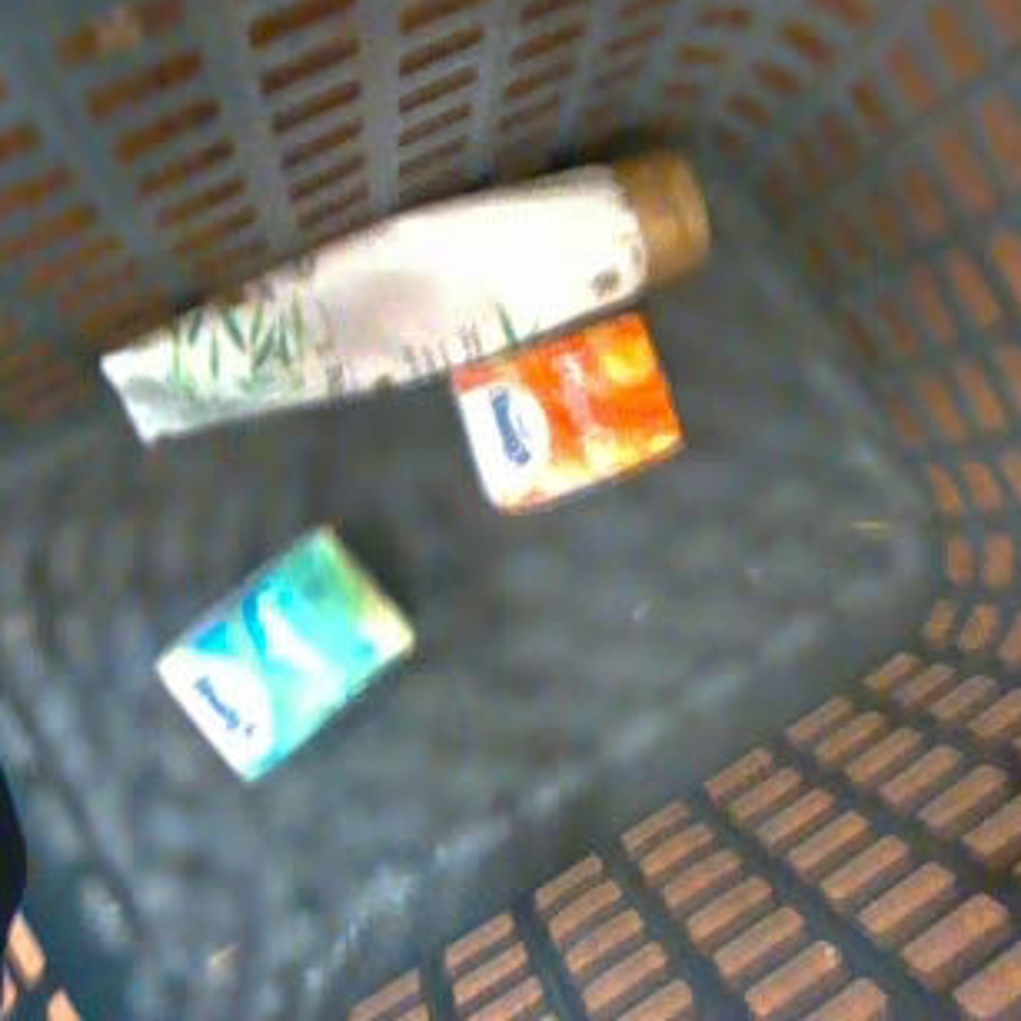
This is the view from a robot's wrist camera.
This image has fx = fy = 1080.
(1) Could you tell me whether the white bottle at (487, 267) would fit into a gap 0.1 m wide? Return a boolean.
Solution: True
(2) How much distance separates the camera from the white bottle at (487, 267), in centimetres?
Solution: 37.1
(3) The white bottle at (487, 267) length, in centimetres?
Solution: 21.0
